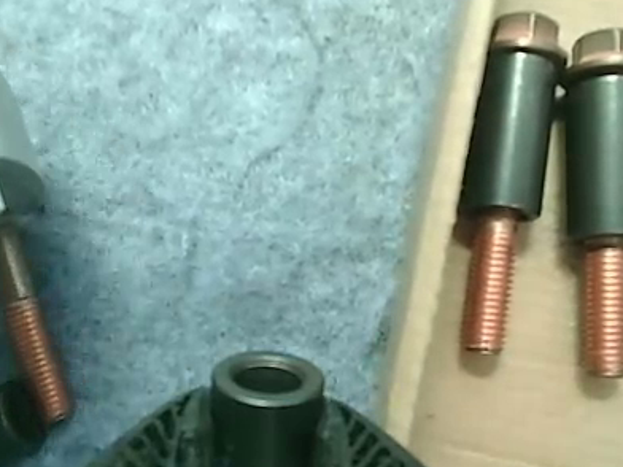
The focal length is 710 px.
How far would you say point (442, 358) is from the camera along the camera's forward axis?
165mm

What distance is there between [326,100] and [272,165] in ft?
0.069

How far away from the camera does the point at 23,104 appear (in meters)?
0.183

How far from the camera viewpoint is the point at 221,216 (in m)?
0.175

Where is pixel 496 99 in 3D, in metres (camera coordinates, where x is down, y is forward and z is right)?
(-0.029, 0.159, 0.040)

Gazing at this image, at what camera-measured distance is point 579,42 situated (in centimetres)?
16.2

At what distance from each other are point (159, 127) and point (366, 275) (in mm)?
63

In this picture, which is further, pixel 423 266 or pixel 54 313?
pixel 54 313

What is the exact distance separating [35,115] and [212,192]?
4.9cm

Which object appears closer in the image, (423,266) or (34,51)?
(423,266)

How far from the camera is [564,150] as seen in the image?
0.559 feet

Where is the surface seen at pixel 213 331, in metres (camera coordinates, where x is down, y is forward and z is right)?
(0.024, 0.171, -0.024)

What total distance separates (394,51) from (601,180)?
0.193ft

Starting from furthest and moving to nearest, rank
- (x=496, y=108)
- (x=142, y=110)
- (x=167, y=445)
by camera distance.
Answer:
1. (x=142, y=110)
2. (x=496, y=108)
3. (x=167, y=445)

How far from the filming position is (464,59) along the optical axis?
125 millimetres

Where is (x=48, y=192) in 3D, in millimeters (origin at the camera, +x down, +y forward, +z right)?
(-10, 179, -65)

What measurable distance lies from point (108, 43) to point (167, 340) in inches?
3.02

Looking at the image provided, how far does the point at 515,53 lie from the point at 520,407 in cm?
7.9

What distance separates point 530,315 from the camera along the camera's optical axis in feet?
0.545

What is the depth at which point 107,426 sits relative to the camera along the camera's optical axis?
0.168 m

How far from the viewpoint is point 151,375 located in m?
0.170

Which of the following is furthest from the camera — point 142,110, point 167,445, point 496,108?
point 142,110
